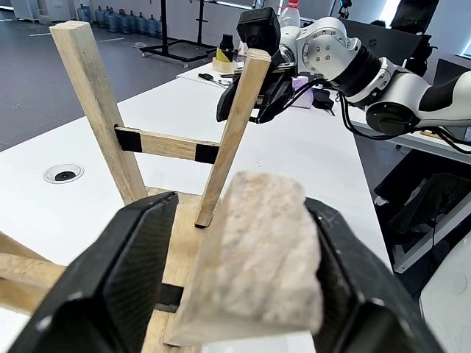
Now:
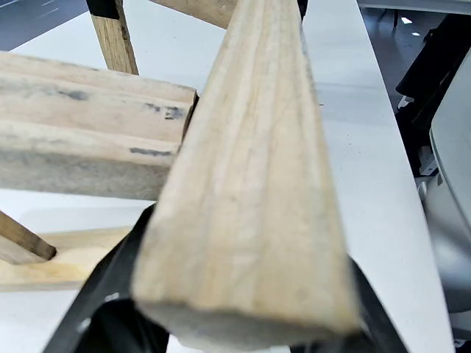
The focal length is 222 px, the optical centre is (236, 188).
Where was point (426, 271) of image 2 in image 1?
out of view
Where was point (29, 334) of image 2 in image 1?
out of view
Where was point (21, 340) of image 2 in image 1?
out of view
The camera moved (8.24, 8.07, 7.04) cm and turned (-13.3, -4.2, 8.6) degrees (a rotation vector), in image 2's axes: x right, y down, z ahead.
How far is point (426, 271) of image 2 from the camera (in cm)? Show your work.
In image 1: out of view, so can't triangulate
Estimated depth ≈ 17.0 cm
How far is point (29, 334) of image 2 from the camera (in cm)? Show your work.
In image 1: out of view, so can't triangulate
Estimated depth ≈ 14.2 cm
